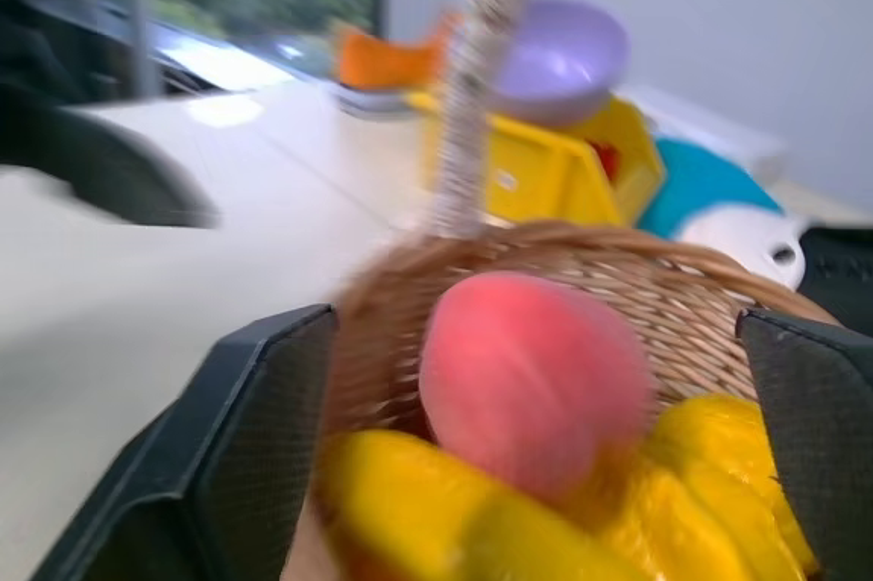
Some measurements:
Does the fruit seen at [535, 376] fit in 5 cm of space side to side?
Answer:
nope
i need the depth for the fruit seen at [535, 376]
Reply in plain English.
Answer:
Seen from the camera, the fruit seen at [535, 376] lies at a depth of 16.7 cm.
